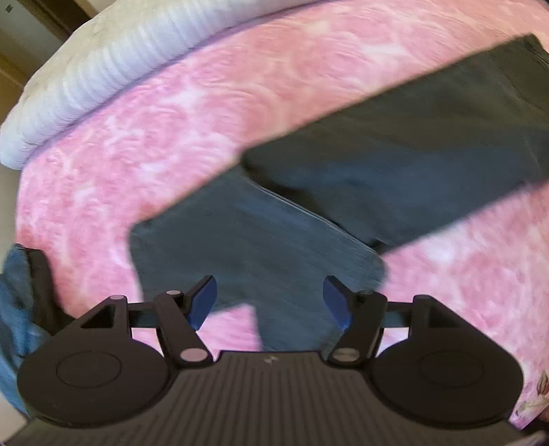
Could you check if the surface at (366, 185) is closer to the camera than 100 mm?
nope

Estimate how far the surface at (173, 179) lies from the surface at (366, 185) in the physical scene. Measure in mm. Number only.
268

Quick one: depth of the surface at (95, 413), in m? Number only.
0.034

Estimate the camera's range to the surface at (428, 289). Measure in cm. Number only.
23.6

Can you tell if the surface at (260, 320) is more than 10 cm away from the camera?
yep

